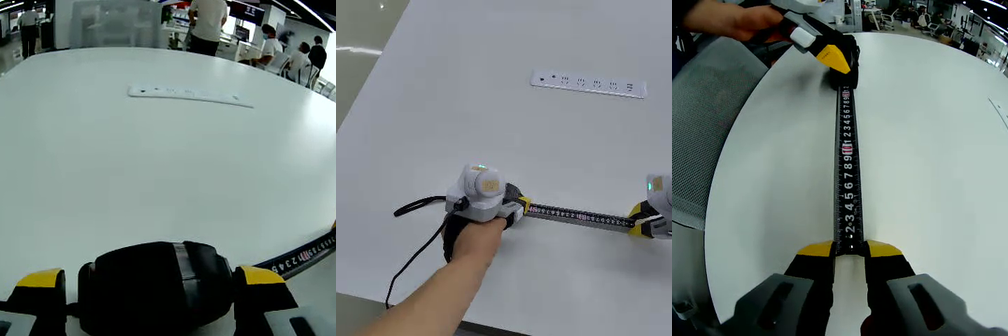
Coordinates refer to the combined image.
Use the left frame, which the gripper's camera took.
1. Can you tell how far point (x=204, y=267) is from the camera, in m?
It's 0.079 metres away.
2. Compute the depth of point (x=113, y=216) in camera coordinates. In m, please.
That's 0.177 metres.
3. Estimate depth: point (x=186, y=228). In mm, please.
181 millimetres, roughly.
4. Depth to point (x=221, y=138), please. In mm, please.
I'd estimate 305 millimetres.
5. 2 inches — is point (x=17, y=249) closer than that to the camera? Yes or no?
no
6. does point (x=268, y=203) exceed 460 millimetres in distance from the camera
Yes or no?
no
